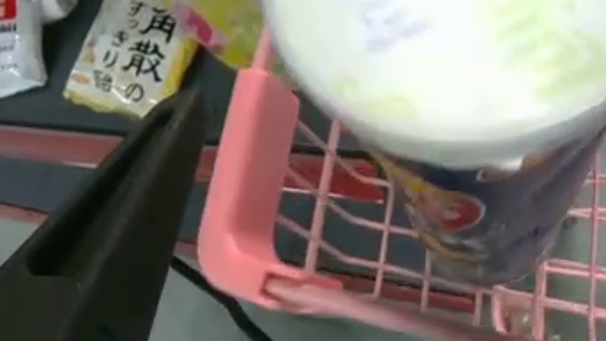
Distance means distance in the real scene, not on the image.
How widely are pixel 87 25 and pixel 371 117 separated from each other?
1.982 ft

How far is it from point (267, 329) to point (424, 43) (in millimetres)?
954

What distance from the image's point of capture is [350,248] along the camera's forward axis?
0.85 m

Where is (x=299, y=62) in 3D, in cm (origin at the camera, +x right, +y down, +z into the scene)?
(0.0, -1.6, 8.7)

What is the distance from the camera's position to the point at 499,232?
13.2 centimetres

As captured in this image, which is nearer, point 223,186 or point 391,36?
point 391,36

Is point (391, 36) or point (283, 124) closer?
point (391, 36)

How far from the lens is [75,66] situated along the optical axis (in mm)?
568

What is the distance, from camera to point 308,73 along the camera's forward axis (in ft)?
0.28

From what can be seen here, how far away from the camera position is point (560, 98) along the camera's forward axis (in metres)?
0.07

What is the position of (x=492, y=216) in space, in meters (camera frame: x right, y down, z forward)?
(0.039, 0.010, 0.117)

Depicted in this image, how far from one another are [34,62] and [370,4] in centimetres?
60.1

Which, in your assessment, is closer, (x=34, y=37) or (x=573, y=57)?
(x=573, y=57)

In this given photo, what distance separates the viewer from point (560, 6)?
0.08 m

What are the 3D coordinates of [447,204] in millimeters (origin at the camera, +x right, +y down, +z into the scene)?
(29, 7, 113)

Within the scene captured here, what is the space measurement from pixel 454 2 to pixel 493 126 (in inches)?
0.81

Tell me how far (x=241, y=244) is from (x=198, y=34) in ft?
0.98

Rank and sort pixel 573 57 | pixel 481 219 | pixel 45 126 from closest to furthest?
pixel 573 57, pixel 481 219, pixel 45 126

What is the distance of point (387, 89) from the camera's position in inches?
3.21

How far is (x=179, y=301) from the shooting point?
1.05 metres

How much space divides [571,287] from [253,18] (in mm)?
629

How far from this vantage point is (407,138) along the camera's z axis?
0.262 feet

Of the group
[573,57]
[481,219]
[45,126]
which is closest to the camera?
[573,57]
